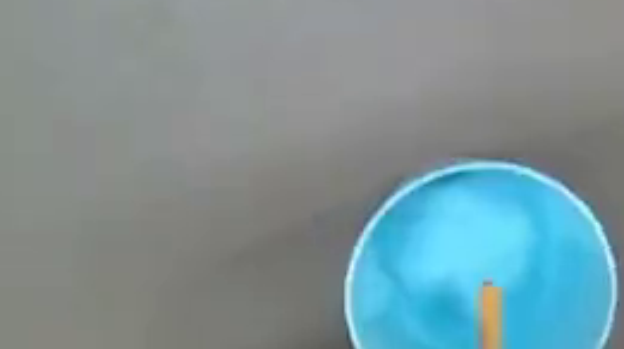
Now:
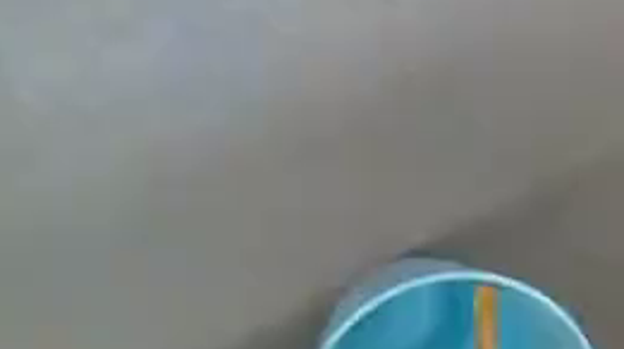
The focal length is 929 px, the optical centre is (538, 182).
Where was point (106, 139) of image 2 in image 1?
[222, 17]
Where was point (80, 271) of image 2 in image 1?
[181, 130]
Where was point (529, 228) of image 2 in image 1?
[580, 152]
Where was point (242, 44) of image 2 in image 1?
out of view
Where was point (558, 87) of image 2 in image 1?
[623, 28]
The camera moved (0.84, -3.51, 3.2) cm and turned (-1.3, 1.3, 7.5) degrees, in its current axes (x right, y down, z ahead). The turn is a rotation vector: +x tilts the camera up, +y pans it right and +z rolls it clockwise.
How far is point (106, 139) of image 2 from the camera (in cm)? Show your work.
In image 1: (222, 17)
Lens distortion: small
With the camera's turn undone = (222, 17) rotated by (1.3, -1.3, -7.5) degrees = (177, 38)
Parallax in y = 38 - 139 = -101 px
Pixels from centre = 38 - 182 = -144 px
Depth = (focal length * move down - pixels from centre * move ahead) / parallax = (929 * (-3.51) - (-144) * 3.2) / (-101) = (-3260.79 - (-460.8)) / (-101) = -2799.99 / (-101) = 27.7 cm
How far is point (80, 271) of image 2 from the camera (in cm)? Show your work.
In image 1: (181, 130)
Lens distortion: small
With the camera's turn undone = (181, 130) rotated by (1.3, -1.3, -7.5) degrees = (151, 157)
Parallax in y = 157 - 271 = -114 px
Pixels from centre = 157 - 182 = -25 px
Depth = (focal length * move down - pixels from centre * move ahead) / parallax = (929 * (-3.51) - (-25) * 3.2) / (-114) = (-3260.79 - (-80)) / (-114) = -3180.79 / (-114) = 27.9 cm
